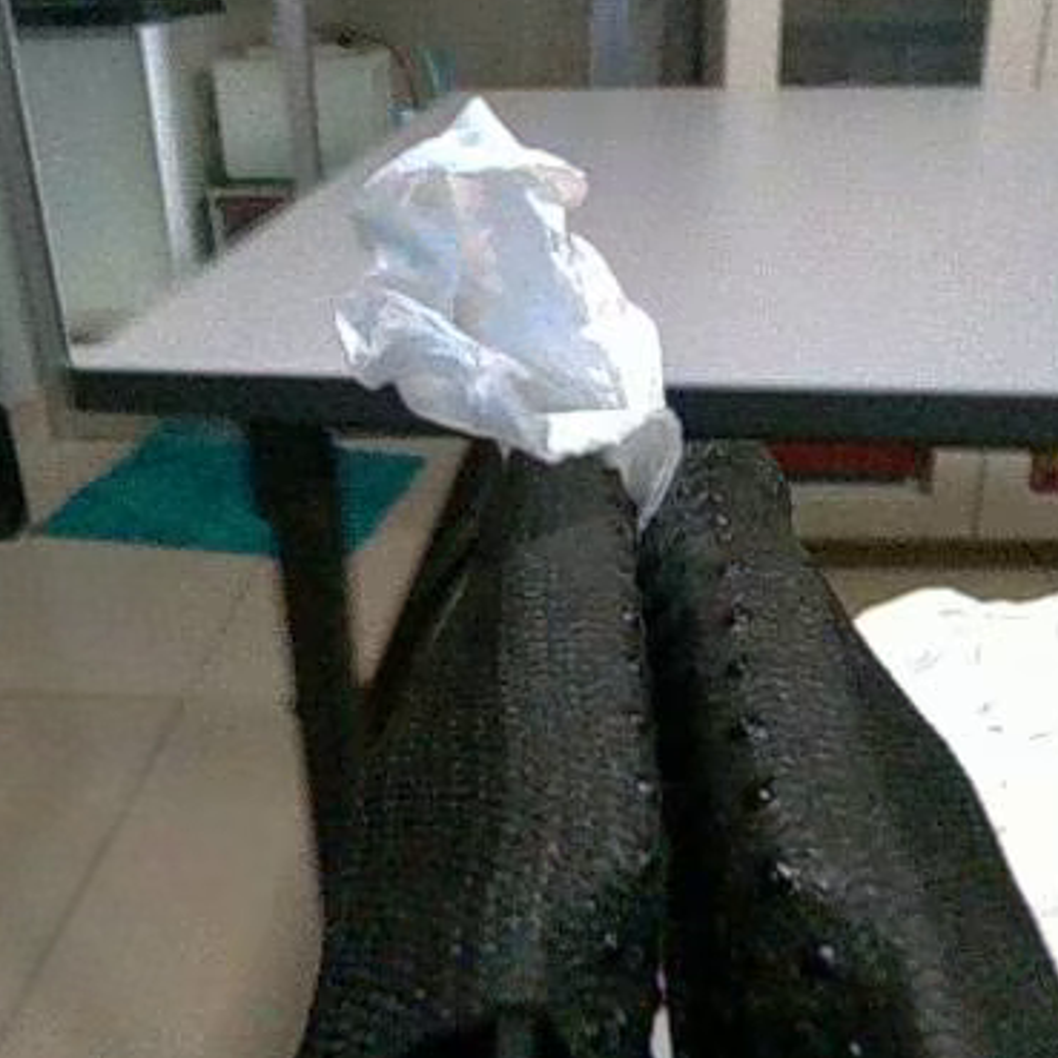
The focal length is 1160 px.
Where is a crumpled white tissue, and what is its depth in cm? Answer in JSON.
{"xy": [491, 296], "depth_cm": 8.9}
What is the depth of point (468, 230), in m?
0.089
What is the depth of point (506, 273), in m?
0.088
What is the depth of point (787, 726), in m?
0.062
